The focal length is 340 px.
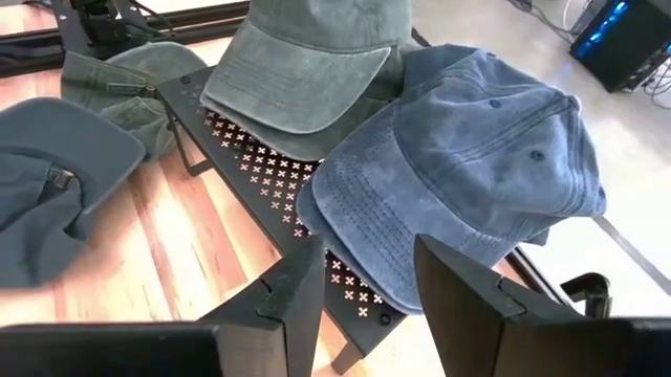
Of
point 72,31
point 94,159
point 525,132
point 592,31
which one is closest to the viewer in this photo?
point 525,132

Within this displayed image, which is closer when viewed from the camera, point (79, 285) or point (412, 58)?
point (412, 58)

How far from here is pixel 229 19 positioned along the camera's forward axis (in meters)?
0.659

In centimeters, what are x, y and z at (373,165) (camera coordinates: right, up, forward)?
(2.5, 1.7, 26.2)

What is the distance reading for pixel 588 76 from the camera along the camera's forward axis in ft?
7.723

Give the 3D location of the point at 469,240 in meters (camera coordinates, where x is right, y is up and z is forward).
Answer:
(0.096, -0.039, 0.253)

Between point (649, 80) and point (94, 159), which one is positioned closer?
point (94, 159)

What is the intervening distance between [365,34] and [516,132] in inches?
5.97

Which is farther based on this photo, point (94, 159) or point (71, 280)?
point (94, 159)

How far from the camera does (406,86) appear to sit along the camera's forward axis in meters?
0.318

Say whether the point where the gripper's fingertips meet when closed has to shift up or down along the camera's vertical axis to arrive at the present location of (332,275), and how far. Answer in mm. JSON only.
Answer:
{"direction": "down", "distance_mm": 50}

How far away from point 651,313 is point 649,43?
159.1 centimetres

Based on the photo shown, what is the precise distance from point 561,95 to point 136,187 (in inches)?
19.14

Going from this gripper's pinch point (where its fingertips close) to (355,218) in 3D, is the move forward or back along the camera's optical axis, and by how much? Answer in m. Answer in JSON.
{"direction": "forward", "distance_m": 0.132}

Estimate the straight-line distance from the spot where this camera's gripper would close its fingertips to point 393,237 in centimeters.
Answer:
13.2

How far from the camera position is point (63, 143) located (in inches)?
16.84

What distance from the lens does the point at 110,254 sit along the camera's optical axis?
0.393 m

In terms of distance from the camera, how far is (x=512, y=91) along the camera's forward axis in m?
0.270

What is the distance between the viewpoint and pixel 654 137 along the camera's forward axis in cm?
211.3

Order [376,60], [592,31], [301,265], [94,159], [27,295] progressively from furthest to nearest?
[592,31] > [94,159] > [27,295] > [376,60] > [301,265]

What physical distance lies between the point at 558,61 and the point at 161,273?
285.8 cm

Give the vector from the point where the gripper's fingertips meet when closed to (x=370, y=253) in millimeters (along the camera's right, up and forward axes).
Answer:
(9, -26, 123)

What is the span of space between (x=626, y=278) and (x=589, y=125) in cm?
100.3

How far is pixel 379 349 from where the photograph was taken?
383mm

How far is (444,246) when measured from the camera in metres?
0.094

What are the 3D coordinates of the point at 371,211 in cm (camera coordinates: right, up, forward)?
(2.2, -1.6, 24.3)

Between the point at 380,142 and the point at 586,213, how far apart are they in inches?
6.36
